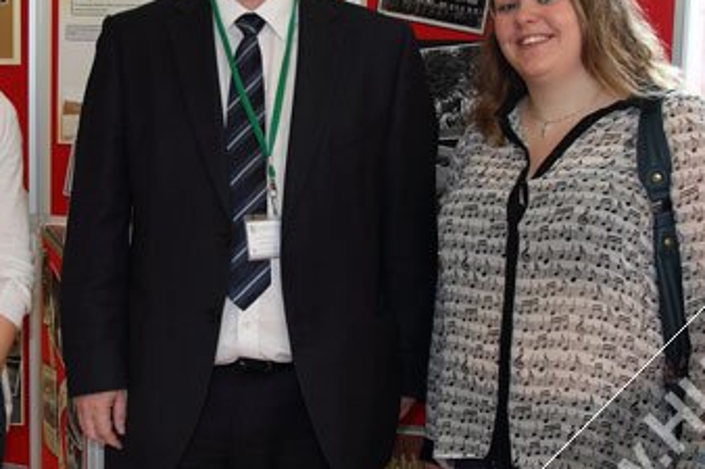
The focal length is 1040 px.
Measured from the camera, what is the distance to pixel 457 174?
1.78 meters

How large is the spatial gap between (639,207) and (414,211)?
430 mm

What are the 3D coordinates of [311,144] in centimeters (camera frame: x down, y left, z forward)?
(-15, 7, 172)

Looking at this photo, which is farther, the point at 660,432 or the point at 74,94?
the point at 74,94

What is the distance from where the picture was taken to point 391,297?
1.88m

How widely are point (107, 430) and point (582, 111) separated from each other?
0.97m

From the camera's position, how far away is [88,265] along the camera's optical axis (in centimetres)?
177

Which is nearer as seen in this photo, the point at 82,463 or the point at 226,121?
the point at 226,121

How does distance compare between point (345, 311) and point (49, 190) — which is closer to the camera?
point (345, 311)

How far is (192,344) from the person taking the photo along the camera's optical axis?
1715mm

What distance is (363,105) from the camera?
177cm

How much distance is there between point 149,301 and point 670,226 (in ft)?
2.73

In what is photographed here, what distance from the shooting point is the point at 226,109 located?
1.76 metres

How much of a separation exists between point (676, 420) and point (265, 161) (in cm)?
74

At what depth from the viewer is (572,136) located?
1.62 m

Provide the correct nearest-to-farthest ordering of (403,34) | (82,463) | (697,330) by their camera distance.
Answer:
(697,330), (403,34), (82,463)

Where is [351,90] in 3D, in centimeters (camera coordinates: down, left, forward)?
(-24, 0, 176)

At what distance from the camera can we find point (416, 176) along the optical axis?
1840 millimetres

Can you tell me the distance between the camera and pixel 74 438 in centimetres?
224

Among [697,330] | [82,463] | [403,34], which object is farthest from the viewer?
[82,463]

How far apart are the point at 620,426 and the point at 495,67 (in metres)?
0.63

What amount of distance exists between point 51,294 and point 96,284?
0.65 metres

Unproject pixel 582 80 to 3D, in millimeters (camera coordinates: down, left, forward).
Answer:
(-245, -363, 1676)
